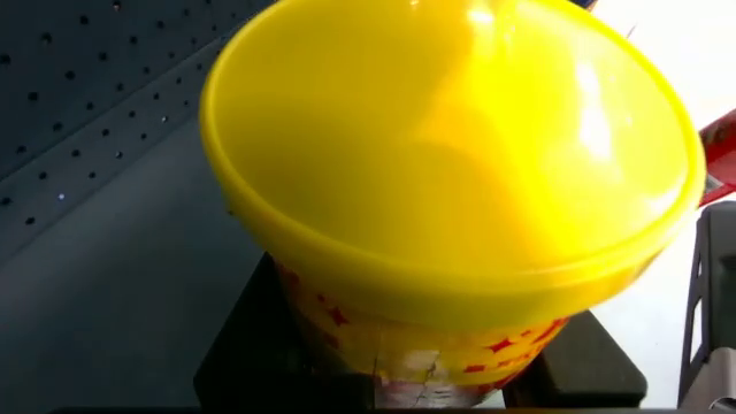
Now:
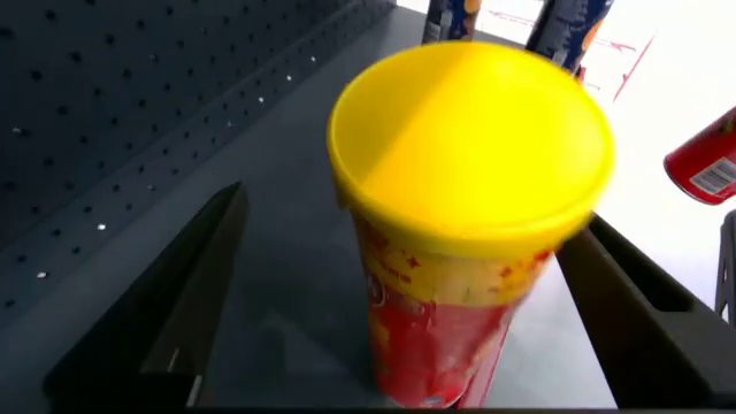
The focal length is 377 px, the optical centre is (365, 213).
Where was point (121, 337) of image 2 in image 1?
on the gripper
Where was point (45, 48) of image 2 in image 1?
out of view
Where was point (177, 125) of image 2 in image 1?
[121, 102]
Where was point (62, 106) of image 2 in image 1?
out of view
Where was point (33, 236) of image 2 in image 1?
out of view
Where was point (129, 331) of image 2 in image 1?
on the gripper
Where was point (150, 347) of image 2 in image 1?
on the gripper
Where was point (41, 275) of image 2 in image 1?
out of view
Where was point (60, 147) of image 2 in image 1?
out of view
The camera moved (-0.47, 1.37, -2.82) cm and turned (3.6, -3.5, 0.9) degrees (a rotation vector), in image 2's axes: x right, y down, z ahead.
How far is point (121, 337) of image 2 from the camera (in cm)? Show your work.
In image 1: it moves with the camera, so can't triangulate
Estimated depth ≈ 7.0 cm
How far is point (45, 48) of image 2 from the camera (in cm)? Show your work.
In image 1: out of view, so can't triangulate
Estimated depth ≈ 22.5 cm
